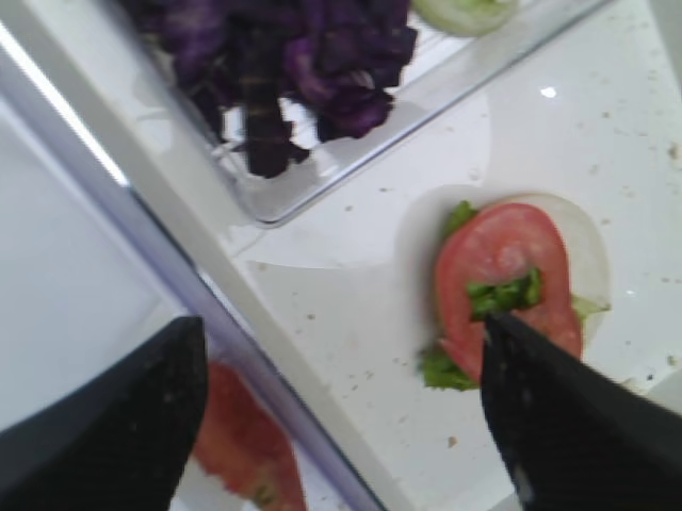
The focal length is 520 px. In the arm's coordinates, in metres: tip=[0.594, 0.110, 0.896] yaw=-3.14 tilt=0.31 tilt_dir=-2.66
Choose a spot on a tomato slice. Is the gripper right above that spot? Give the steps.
Tomato slice: pixel (242, 447)
Where the gripper would land: (271, 238)
Offset right in the image ≈ -0.020 m
Offset up in the image ≈ -0.064 m
Image right, in the arm's axes = (cos(yaw), sin(yaw)) = (cos(-3.14), sin(-3.14)) = (-1.000, -0.002)
Image up, in the arm's axes = (-sin(yaw), cos(yaw)) = (0.002, -1.000)
Move = offset right × image right + offset up × image up = -0.020 × (-1.000, -0.002) + (-0.064) × (0.002, -1.000) = (0.020, 0.064) m
New position = tip + move = (0.594, 0.110) + (0.020, 0.064) = (0.614, 0.174) m
Distance to move = √(0.020² + 0.064²) = 0.067 m
Lined up (within 0.02 m)? 0.067 ≥ 0.02, so no
